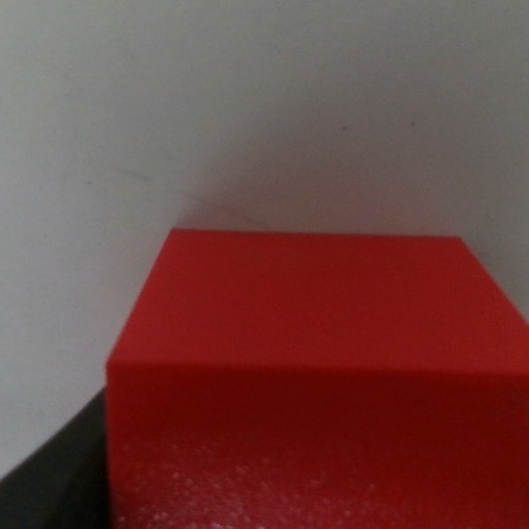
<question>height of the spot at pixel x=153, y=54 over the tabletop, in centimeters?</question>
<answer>0.0</answer>
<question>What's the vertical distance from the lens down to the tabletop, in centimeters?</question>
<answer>11.9</answer>
